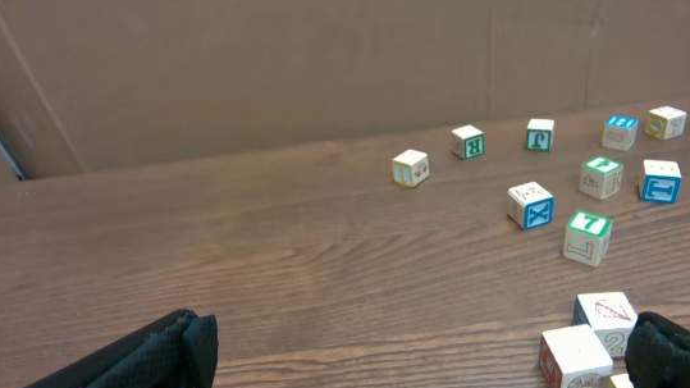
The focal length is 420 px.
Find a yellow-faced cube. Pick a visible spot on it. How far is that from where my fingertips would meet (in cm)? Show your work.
Where the fingertips would meet: pixel (402, 335), depth: about 9.5 cm
Yellow-faced cube: pixel (411, 167), depth: about 46.2 cm
Ahead = object depth - fingertip depth = 46.2 - 9.5 = 36.7 cm
Right of the fingertips: about 0.7 cm
Down from the fingertips: about -5.7 cm
Total distance = sqrt(ahead^2 + right^2 + down^2) = sqrt(36.7^2 + 0.7^2 + (-5.7)^2) = 37.1 cm
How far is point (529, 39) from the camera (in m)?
0.574
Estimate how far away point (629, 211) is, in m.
0.397
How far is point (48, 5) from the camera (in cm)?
53.3
